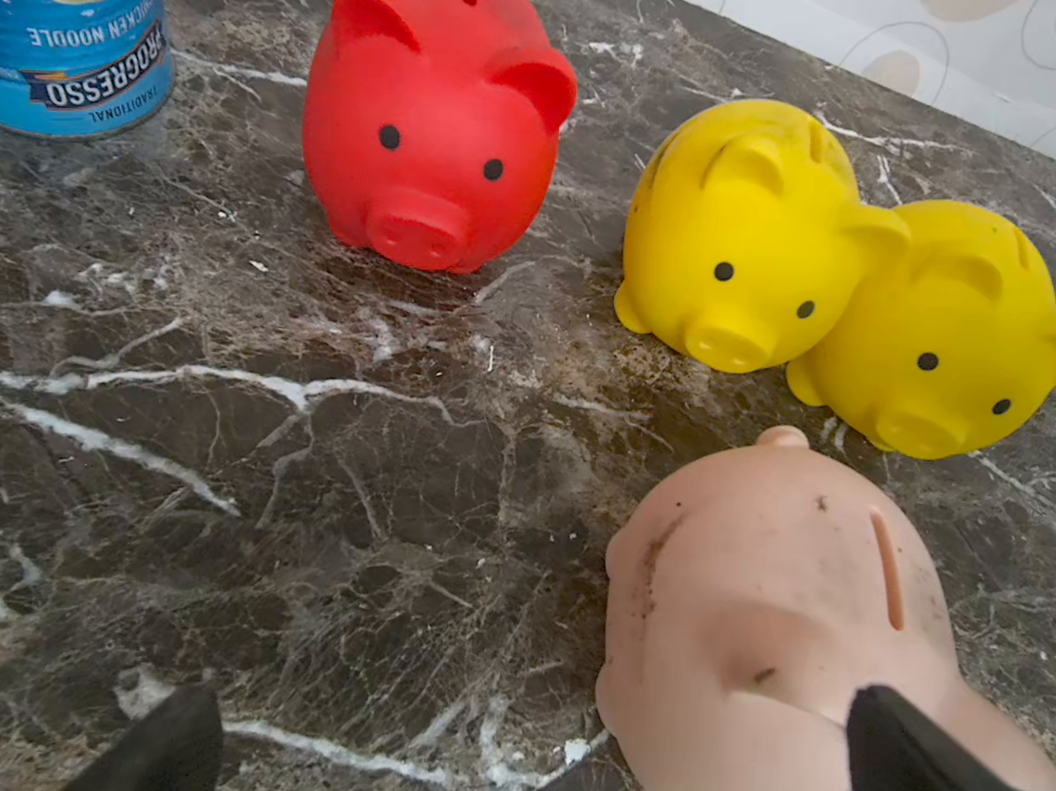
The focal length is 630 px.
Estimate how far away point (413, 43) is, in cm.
20.3
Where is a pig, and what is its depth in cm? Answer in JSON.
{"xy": [950, 348], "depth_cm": 25.7}
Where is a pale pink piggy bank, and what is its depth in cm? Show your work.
Location: (776, 589)
Opposite edges: (633, 772), (942, 591)
Size in pixels = √((942 - 633)² + (772 - 591)²) = 358 px
Real size ≈ 9.8 cm
Depth = focal length · real size / size in pixels = 630 · 9.8 / 358 = 17.2 cm
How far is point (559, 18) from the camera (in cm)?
41.5
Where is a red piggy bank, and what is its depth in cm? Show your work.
Location: (439, 87)
Opposite edges: (311, 69), (556, 147)
Size in pixels = √((556 - 311)² + (147 - 69)²) = 257 px
Real size ≈ 9.0 cm
Depth = focal length · real size / size in pixels = 630 · 9.0 / 257 = 22.1 cm
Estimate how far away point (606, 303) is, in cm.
31.8
